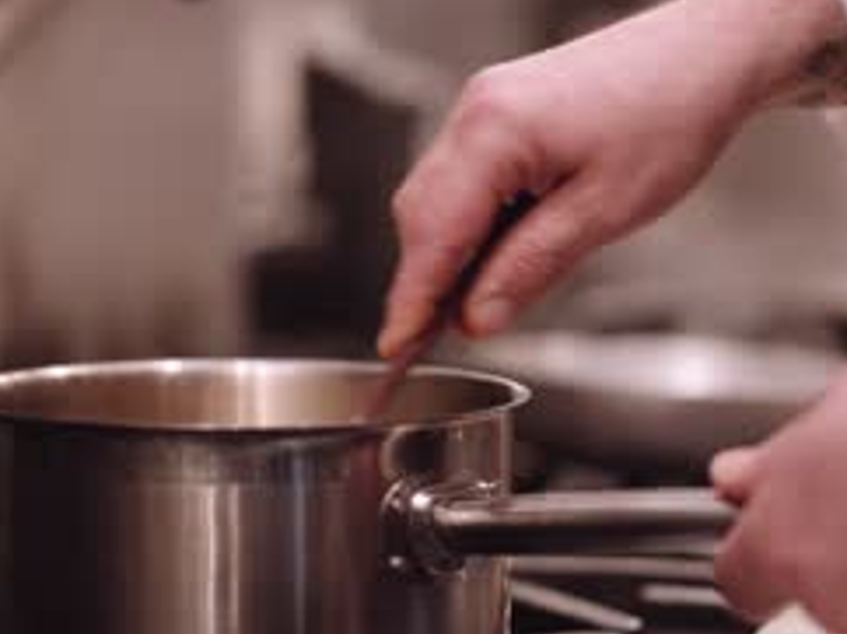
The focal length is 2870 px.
Estimate the real-world distance between the stainless steel saucepan located at (264, 530) and the frying pan in background located at (652, 390). Tell me briefly.
Roughly 81 cm.
Which one is farther, camera-wise: the frying pan in background located at (652, 390) or the stainless steel saucepan located at (264, 530)? Tell me briefly.
The frying pan in background is further away.
